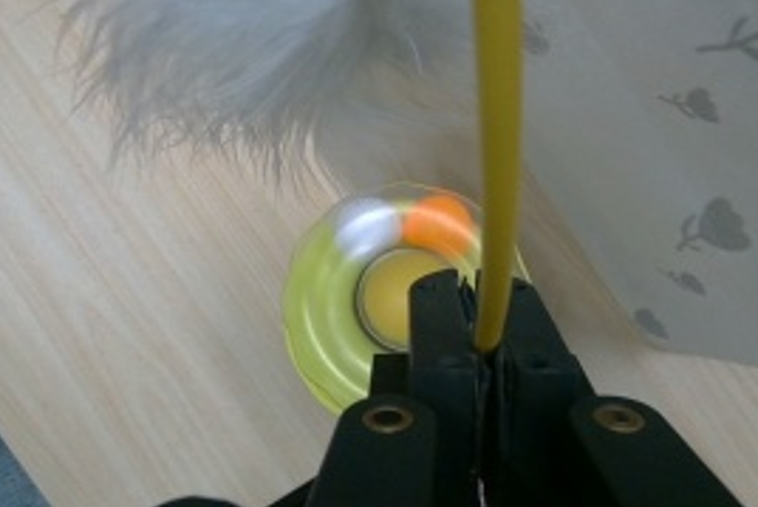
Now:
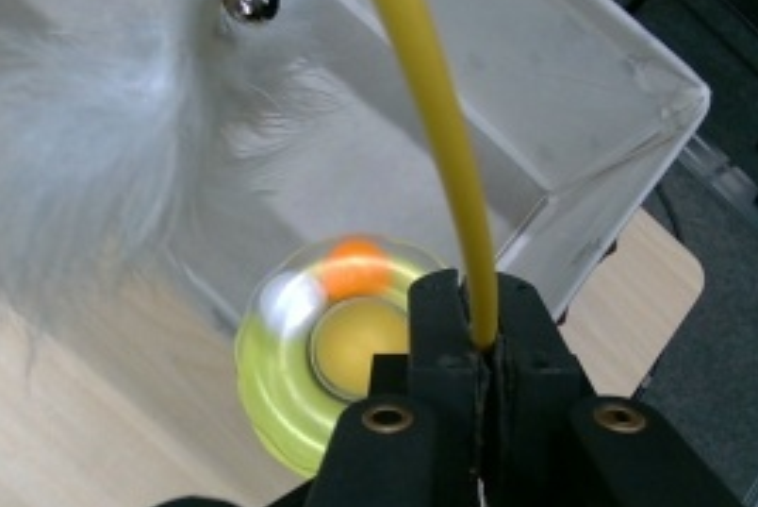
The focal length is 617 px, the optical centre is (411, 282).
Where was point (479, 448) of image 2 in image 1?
on the gripper
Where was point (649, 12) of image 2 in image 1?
out of view
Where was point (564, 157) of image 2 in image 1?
out of view
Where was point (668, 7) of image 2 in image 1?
out of view
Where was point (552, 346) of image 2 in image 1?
on the gripper
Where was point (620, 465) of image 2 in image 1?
on the gripper
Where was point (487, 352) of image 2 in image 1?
on the gripper
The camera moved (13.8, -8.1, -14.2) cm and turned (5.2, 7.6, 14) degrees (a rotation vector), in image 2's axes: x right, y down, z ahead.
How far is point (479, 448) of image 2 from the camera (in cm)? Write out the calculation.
In image 1: it moves with the camera, so can't triangulate
Depth by eye ≈ 8.7 cm
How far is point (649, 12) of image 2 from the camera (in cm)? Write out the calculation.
In image 1: out of view, so can't triangulate
Depth by eye ≈ 134.8 cm
